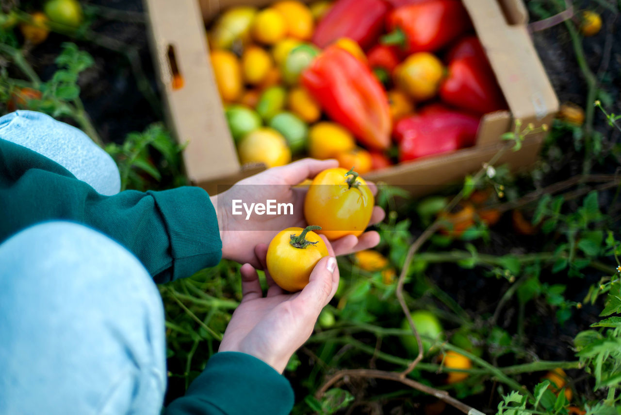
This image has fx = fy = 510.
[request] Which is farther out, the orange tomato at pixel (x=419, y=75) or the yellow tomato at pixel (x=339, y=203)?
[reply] Checking the orange tomato at pixel (x=419, y=75) against the yellow tomato at pixel (x=339, y=203), the farther from the camera turns out to be the orange tomato.
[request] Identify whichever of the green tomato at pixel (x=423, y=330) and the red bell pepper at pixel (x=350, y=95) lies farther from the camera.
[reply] Of the green tomato at pixel (x=423, y=330) and the red bell pepper at pixel (x=350, y=95), the more distant from the viewpoint is the red bell pepper.
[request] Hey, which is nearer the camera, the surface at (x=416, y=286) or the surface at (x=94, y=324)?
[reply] Between the surface at (x=94, y=324) and the surface at (x=416, y=286), the nearer to the camera turns out to be the surface at (x=94, y=324).
